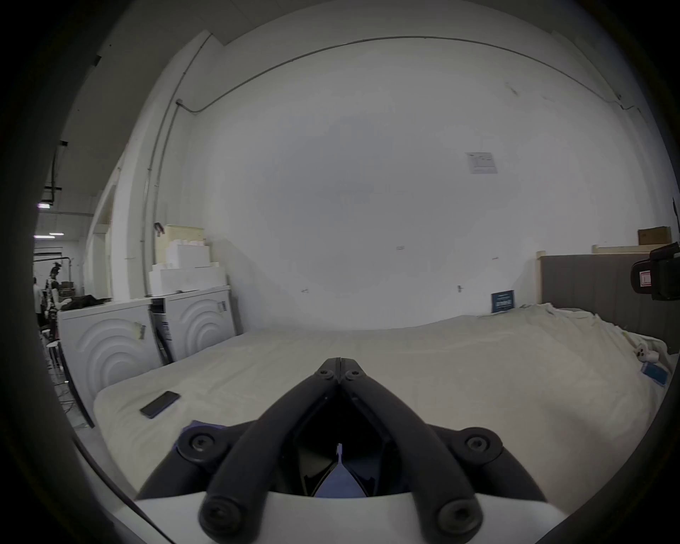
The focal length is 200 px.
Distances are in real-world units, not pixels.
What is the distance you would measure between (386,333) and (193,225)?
1.970 m

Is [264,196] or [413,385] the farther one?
[264,196]

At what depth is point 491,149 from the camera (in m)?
0.949

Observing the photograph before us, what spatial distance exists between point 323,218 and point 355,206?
0.220m

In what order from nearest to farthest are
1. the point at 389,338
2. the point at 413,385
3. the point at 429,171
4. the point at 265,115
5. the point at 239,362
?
the point at 413,385 < the point at 239,362 < the point at 389,338 < the point at 429,171 < the point at 265,115

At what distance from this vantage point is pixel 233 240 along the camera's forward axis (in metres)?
1.470

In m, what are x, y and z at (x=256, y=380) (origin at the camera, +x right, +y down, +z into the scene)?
(-0.302, 0.389, 0.619)

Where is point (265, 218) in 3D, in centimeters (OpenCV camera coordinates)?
(-54.9, -39.6, 137.8)

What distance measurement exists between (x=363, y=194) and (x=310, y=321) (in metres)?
0.900

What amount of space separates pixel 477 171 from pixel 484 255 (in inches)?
21.82

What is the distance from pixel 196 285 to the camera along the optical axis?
1.103 m

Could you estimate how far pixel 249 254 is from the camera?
143.0 cm

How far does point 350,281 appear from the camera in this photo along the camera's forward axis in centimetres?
124.0

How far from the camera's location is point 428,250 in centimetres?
111.5

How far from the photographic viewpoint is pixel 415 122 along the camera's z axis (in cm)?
107.3

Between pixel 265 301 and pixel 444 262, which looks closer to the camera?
pixel 444 262

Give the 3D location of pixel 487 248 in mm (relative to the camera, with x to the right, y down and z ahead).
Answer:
(904, -151, 1017)

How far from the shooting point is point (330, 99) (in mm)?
1211

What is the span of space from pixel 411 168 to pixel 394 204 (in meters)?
0.274

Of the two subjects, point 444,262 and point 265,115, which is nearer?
point 444,262

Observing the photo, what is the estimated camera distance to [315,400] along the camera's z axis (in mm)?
70

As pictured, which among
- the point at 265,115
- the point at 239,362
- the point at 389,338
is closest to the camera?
the point at 239,362

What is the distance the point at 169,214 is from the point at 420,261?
235.4cm
